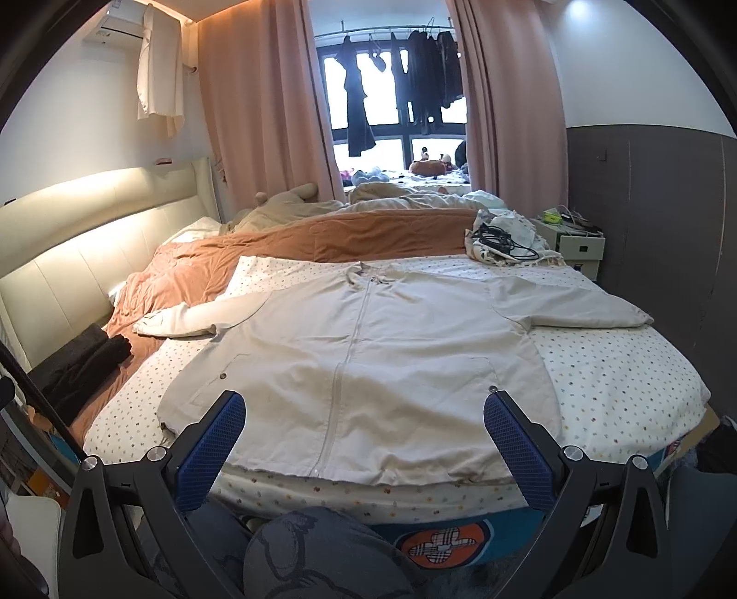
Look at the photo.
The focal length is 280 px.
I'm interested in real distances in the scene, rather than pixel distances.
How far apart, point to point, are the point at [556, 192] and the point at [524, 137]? 0.43m
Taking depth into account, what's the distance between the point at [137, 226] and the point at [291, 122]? 1.12m
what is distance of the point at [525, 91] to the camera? 1.25m
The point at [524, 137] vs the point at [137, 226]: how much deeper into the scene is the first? 0.49m
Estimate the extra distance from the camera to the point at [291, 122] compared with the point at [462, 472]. 1.22m
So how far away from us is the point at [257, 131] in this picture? 1.52m
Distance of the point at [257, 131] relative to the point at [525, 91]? 1.79m
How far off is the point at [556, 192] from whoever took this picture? 1.51m
